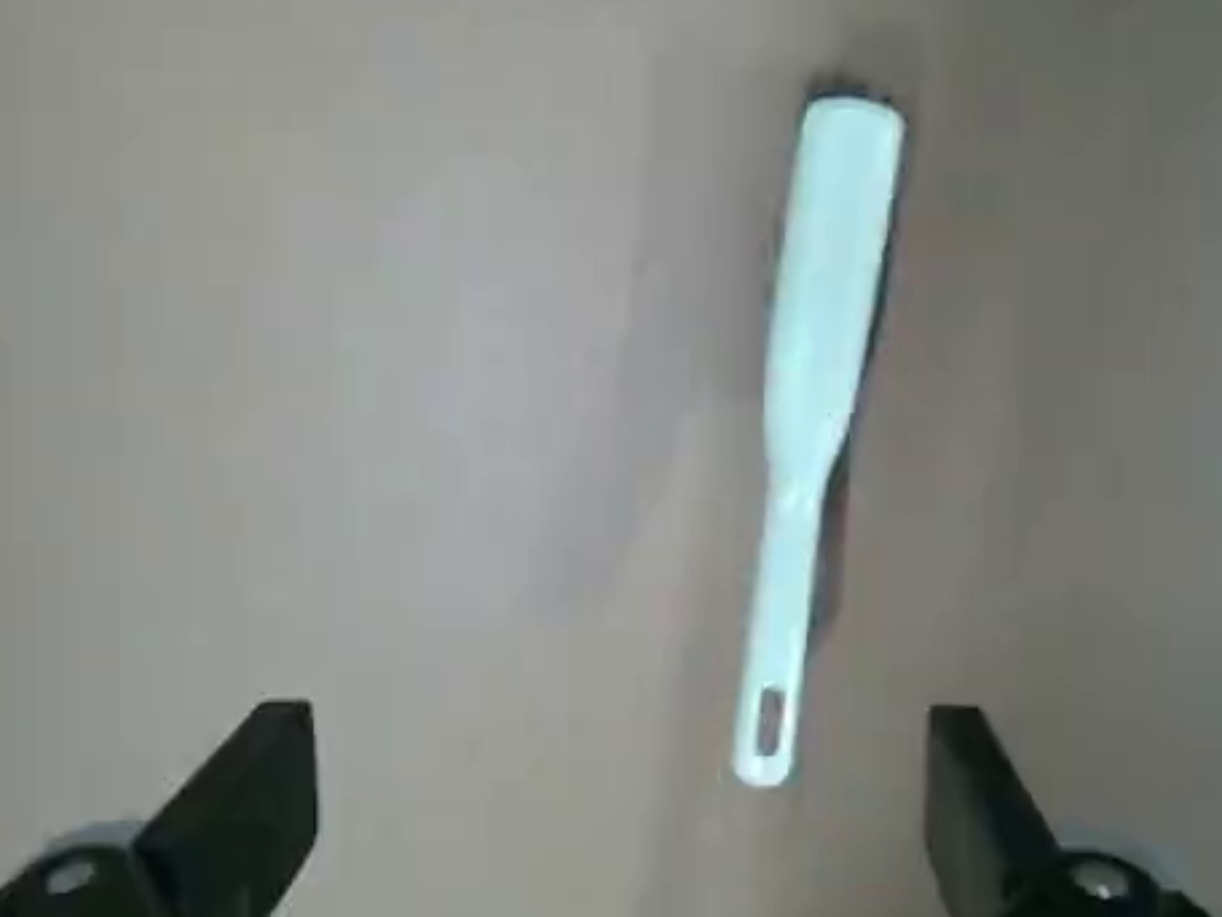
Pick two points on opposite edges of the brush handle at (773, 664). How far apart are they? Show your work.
Actual size ≈ 12.0 cm
Endpoints: (759, 786), (795, 491)
Size in the image = √((795 - 759)² + (786 - 491)²) = 297 px
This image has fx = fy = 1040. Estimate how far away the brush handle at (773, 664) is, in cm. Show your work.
Distance = focal length × actual size / size in the image = 1040 × 12.0 / 297 = 42.0 cm
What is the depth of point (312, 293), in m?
0.471
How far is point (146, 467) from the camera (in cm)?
49.5
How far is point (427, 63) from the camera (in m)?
0.445
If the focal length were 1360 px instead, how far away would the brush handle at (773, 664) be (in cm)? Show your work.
Distance = focal length × actual size / size in the image = 1360 × 12.0 / 297 = 54.9 cm
